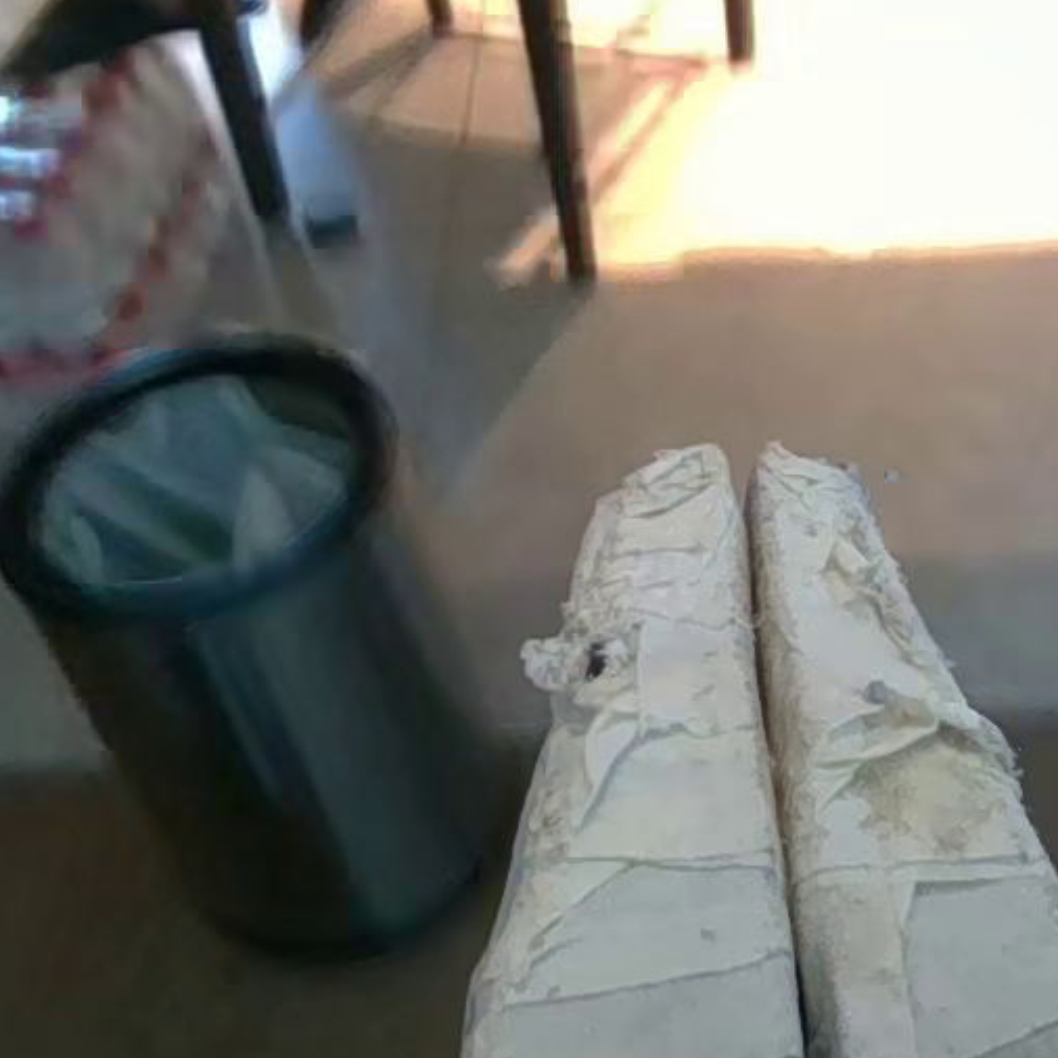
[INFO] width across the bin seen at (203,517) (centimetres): 18.6
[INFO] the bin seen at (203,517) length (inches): 14.6
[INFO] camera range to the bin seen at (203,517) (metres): 0.770
